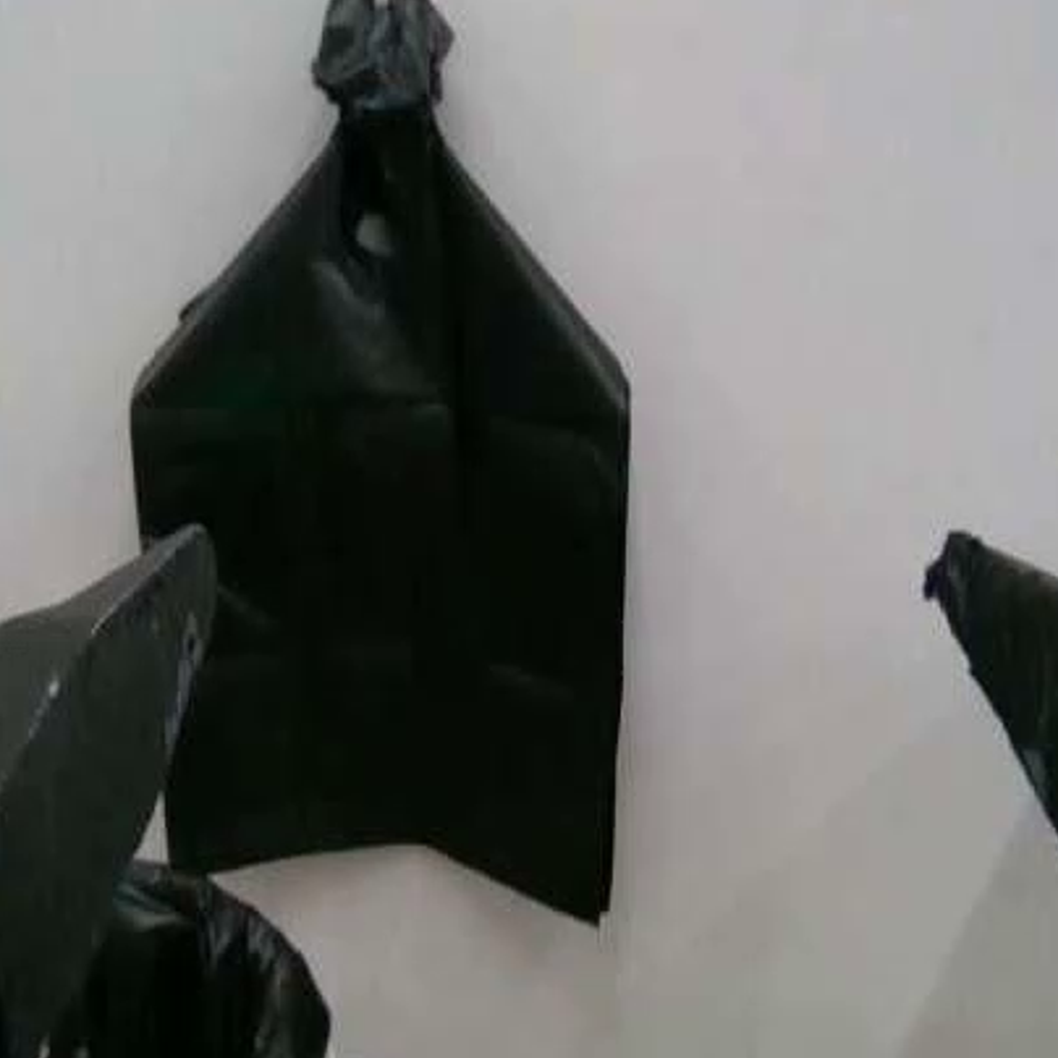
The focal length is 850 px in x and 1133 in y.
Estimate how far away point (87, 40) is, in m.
0.508
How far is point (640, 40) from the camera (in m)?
0.471
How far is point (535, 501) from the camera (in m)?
0.491
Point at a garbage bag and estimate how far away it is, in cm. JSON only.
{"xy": [388, 415], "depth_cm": 50.3}
